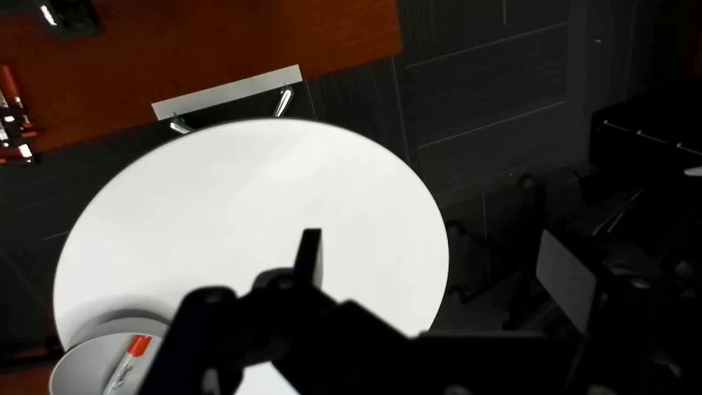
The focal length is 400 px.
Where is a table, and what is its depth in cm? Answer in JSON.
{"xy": [230, 203], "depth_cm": 54.4}
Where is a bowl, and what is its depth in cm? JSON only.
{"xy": [77, 368], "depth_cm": 56.5}
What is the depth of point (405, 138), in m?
1.478
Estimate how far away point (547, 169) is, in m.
1.719
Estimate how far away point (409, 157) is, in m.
1.515
